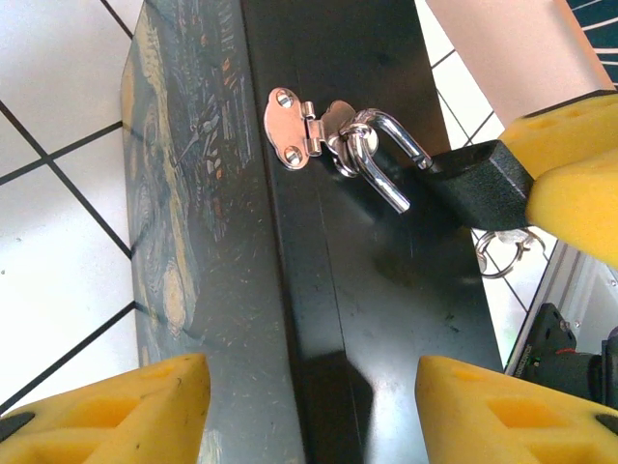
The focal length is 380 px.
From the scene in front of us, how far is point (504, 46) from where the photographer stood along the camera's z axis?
0.52 m

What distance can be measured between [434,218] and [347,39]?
66 mm

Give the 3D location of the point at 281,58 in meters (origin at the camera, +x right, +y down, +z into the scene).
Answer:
(-0.007, -0.049, 0.107)

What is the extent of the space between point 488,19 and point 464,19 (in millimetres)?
30

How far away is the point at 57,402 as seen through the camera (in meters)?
0.07

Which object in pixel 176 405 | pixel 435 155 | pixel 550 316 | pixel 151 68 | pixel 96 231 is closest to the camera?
pixel 176 405

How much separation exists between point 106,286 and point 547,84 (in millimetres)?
584

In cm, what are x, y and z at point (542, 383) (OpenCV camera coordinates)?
(24.5, 15.5, 39.4)

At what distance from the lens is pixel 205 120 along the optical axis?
0.13 m

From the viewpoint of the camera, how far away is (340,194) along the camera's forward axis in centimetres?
10.6

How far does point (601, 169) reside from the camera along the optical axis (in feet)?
0.31

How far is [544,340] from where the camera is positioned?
45.0cm

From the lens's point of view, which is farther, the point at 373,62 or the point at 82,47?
the point at 82,47

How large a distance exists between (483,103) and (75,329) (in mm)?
536

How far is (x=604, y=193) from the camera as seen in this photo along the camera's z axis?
0.306 ft

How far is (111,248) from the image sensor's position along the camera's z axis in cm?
23.5

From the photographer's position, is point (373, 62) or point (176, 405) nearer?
point (176, 405)
